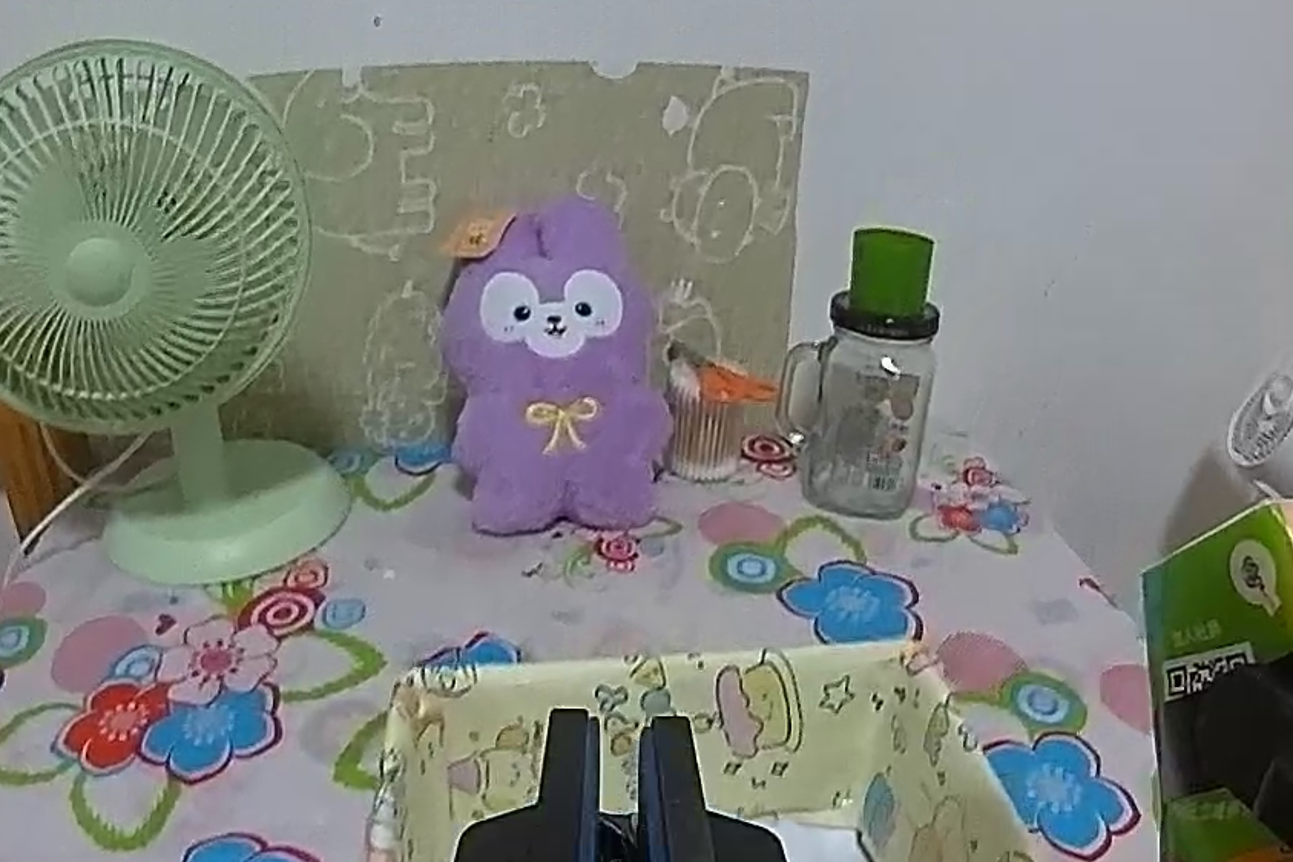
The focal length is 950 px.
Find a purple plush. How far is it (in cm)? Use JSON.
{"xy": [549, 325], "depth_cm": 58.6}
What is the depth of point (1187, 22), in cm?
61.0
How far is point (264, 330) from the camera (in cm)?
47.2
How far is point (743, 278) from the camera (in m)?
0.686
